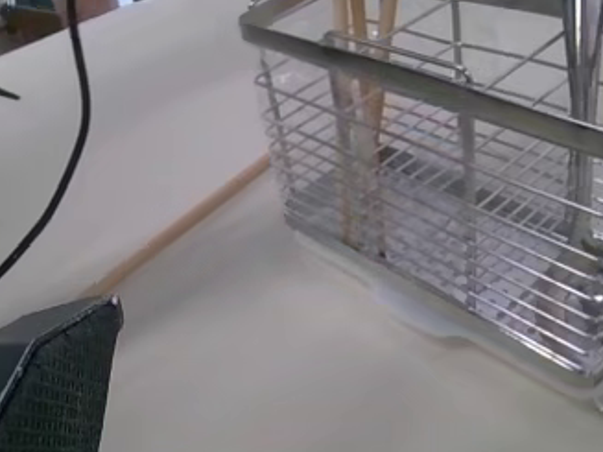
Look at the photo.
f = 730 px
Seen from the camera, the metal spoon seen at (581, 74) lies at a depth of 29 cm.
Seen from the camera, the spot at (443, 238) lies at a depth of 36 cm.
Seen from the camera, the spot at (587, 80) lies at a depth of 29 cm.
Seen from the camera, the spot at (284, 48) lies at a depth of 33 cm.
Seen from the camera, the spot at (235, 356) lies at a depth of 37 cm.
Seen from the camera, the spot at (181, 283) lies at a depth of 42 cm.
